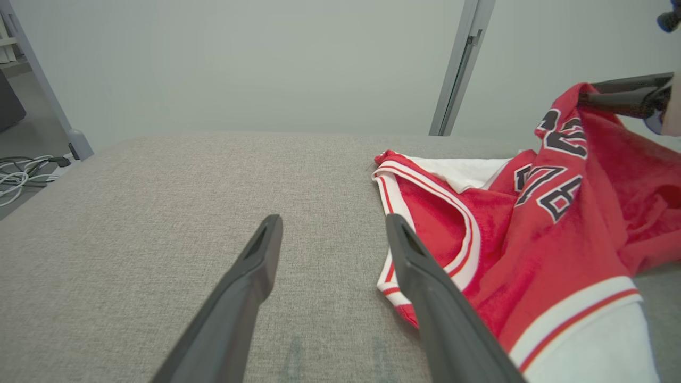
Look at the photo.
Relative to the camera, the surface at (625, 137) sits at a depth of 23.0 cm.
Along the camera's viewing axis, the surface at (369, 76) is 61.4 cm out.
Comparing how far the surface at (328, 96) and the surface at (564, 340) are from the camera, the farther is the surface at (328, 96).
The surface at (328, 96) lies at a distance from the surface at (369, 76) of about 10.7 cm.
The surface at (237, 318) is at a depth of 6.6 cm.
